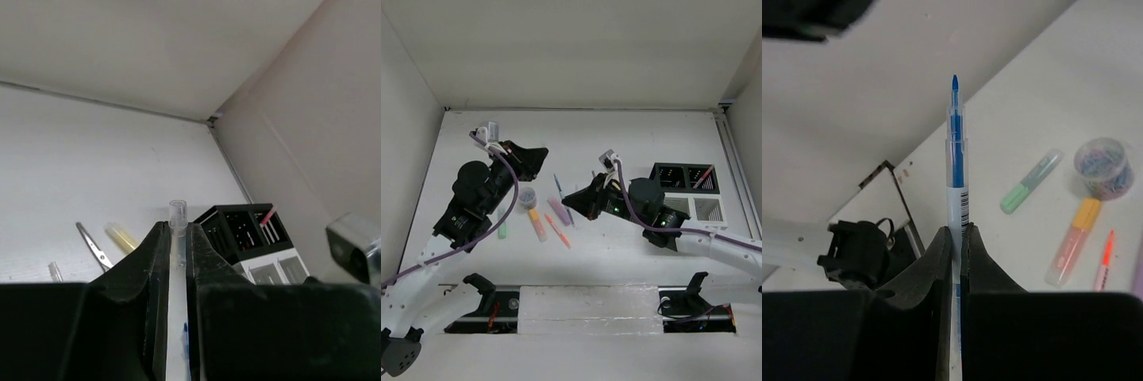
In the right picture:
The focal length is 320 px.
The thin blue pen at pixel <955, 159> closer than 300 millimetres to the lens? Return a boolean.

true

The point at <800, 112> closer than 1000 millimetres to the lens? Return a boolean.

true

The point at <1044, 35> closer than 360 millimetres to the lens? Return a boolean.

false

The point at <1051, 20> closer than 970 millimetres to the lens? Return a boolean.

true

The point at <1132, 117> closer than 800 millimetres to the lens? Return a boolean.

true

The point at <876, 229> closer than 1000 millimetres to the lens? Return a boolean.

true

